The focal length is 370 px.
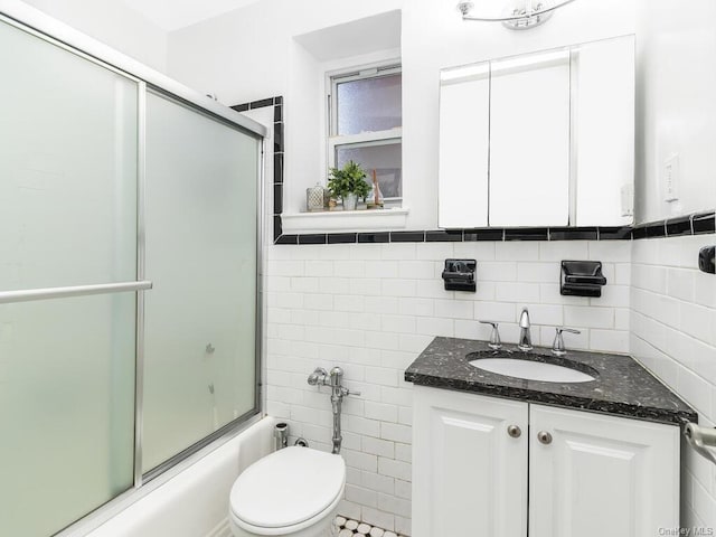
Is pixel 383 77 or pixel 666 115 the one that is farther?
pixel 383 77

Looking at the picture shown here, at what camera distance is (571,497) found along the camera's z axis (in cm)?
94

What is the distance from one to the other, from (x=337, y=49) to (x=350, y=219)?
95cm

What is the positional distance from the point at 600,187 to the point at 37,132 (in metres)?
1.70

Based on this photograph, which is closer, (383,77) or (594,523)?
(594,523)

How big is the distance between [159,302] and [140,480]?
616 mm

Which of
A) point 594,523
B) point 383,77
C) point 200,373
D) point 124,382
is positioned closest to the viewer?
point 594,523

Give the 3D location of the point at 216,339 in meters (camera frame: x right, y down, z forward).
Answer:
(-0.64, 0.32, 1.65)

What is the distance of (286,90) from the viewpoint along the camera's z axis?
6.05 feet

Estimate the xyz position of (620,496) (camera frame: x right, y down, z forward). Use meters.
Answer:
(0.64, 0.56, 0.89)

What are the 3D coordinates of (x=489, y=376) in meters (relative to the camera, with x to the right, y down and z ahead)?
(0.39, 0.32, 1.08)

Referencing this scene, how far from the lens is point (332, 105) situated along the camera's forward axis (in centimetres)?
207

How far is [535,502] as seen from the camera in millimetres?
978

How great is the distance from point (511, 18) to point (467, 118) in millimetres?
372

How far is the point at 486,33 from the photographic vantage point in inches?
57.6

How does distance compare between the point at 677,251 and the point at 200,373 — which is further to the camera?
the point at 200,373

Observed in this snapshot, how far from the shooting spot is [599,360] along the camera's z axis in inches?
48.8

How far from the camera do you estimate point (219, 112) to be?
1.60 meters

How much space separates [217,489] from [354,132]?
5.96 feet

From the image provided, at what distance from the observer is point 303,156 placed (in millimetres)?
1923

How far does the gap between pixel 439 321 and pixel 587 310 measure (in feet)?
1.79

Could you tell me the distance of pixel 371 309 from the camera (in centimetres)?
167

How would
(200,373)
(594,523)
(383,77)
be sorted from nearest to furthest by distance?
1. (594,523)
2. (200,373)
3. (383,77)
